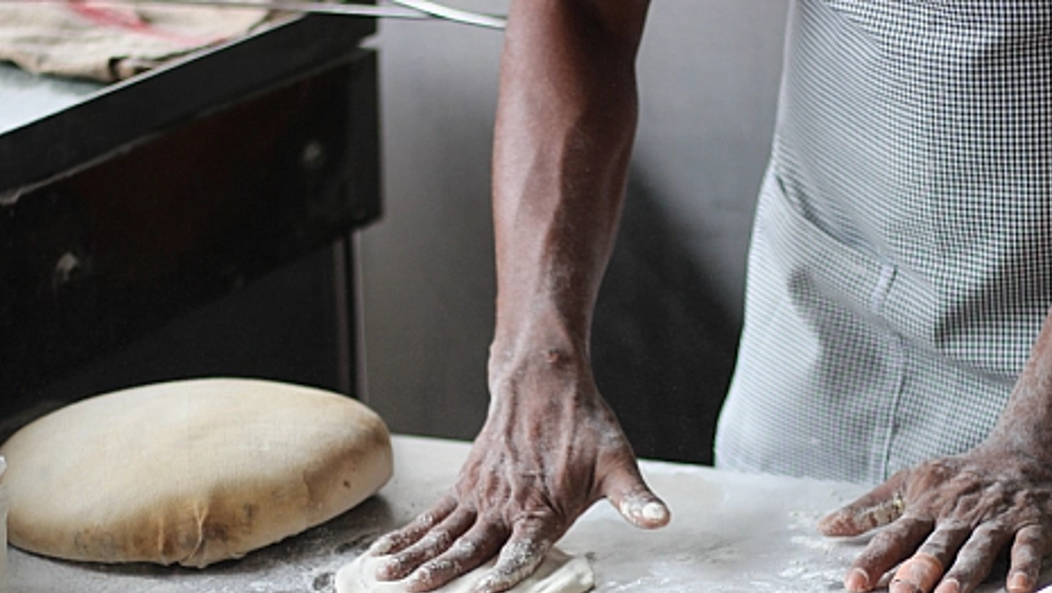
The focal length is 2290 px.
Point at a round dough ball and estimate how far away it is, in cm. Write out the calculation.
Location: (188, 471)
Endpoints: (7, 490), (387, 444)
Span in the image = sqrt((387 - 7)**2 + (490 - 444)**2) = 383 px
Real span ~ 29.0 cm
Distance = focal length * real span / span in the image = 2290 * 29.0 / 383 = 173.4 cm
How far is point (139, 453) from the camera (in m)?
1.754
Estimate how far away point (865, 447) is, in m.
1.968
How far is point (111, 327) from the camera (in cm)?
228.8
